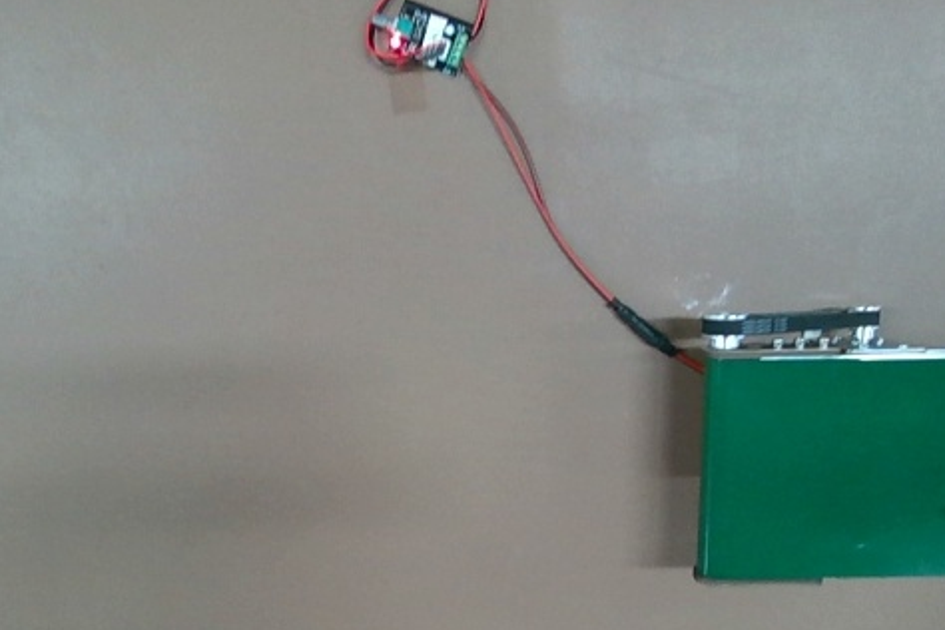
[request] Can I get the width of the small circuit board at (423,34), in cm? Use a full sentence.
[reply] A grasp on the small circuit board at (423,34) requires a jaw opening of about 3.4 cm.
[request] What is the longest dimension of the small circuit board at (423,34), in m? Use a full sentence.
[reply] The longest visible dimension of the small circuit board at (423,34) is 0.062 m.
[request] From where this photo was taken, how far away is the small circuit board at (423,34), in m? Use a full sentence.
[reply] The distance from the camera to the small circuit board at (423,34) is 0.503 m.
